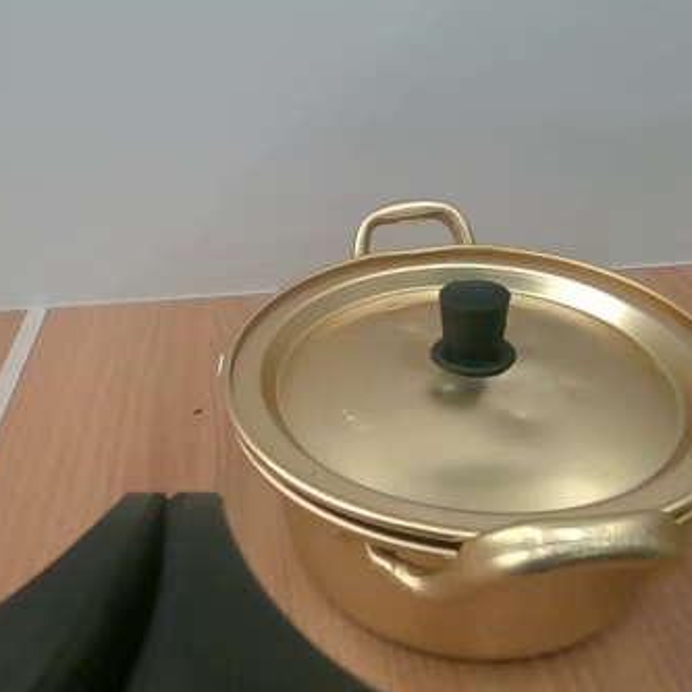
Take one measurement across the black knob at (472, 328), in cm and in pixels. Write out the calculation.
Real size ~ 3.3 cm
Edges: (472, 279), (472, 377)
Size in the image = 377 - 279 = 98 px
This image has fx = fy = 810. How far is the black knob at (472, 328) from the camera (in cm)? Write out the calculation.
Distance from the camera = focal length * real size / size in the image = 810 * 3.3 / 98 = 27.3 cm
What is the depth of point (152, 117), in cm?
43.1
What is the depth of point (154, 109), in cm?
42.9
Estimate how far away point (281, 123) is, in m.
0.433
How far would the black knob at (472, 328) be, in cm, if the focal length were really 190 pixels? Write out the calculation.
Distance from the camera = focal length * real size / size in the image = 190 * 3.3 / 98 = 6.4 cm
